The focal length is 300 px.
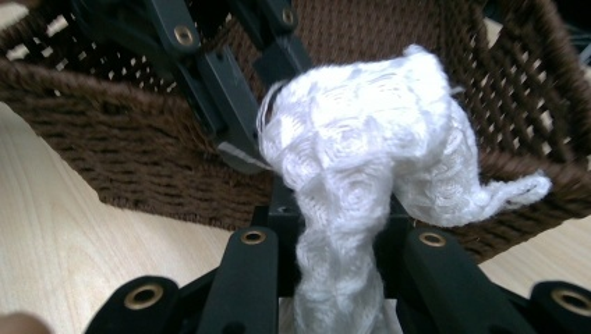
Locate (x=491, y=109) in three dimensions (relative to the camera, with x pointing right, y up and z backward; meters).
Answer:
(0.138, 0.041, -0.211)

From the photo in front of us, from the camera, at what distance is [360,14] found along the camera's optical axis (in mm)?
386

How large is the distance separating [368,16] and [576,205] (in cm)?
34.2

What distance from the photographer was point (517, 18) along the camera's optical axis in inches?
8.28

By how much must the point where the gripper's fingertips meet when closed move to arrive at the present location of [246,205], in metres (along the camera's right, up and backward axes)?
(-0.038, -0.017, -0.071)

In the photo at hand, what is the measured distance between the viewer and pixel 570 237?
0.225 m

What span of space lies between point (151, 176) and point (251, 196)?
0.060 meters

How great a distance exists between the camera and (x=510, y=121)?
18.6 cm

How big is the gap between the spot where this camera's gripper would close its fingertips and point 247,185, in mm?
64

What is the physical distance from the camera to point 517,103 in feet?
0.605

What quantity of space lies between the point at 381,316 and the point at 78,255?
0.204m

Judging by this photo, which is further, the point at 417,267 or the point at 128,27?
the point at 128,27

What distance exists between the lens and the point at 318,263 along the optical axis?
0.235 feet

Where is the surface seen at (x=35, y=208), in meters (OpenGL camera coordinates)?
(-0.185, -0.029, -0.214)

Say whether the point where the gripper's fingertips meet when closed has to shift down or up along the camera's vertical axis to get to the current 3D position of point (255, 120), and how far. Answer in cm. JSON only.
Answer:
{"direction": "up", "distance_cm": 2.1}

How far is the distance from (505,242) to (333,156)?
0.134m

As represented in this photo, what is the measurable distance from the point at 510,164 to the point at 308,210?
2.75 inches

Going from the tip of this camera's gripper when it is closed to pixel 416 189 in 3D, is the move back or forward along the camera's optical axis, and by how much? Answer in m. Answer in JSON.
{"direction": "back", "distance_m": 0.032}

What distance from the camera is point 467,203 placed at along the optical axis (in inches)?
3.23

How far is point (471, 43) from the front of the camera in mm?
275

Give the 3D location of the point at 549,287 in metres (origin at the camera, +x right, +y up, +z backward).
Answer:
(0.048, -0.023, -0.057)

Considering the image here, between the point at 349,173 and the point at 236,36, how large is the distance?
327 mm

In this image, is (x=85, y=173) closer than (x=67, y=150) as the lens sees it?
No

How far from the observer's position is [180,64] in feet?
0.304

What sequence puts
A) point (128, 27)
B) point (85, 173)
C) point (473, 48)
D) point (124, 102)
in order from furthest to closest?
point (473, 48), point (85, 173), point (124, 102), point (128, 27)

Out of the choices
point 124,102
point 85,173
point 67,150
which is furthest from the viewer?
point 85,173

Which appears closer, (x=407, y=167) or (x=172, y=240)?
(x=407, y=167)
